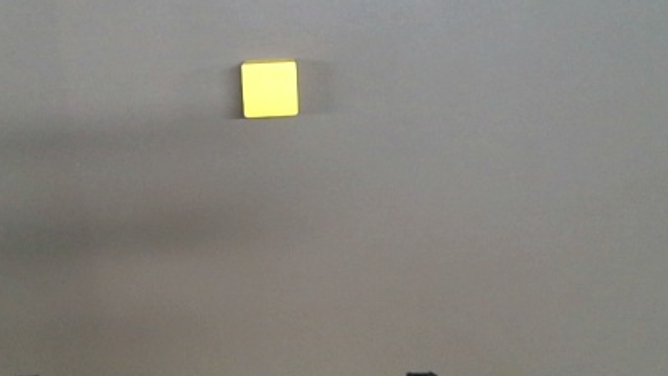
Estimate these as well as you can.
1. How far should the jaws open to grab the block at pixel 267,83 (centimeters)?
Roughly 5.0 centimeters
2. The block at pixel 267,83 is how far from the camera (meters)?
Roughly 0.566 meters
